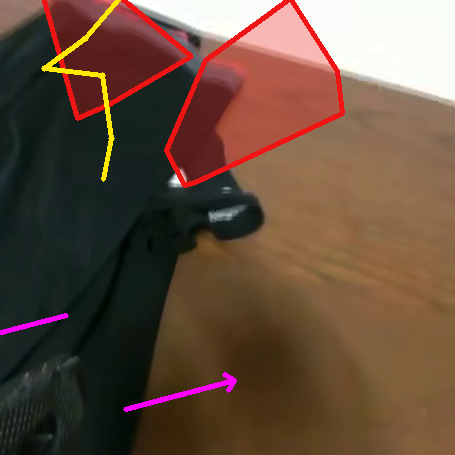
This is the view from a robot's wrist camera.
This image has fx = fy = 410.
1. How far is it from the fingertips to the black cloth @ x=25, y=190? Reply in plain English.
roughly 269 mm
